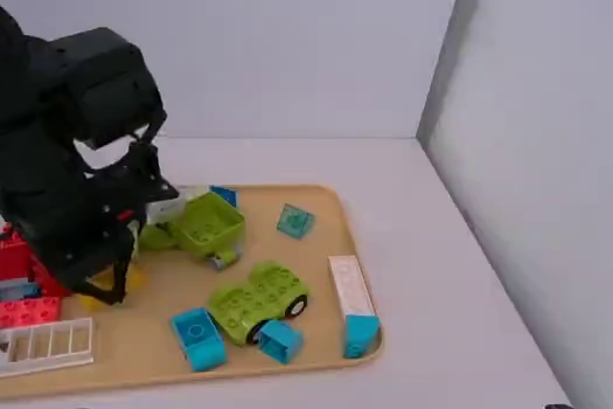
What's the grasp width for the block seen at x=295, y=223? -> About 38mm
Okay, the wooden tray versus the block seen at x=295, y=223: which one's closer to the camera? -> The wooden tray
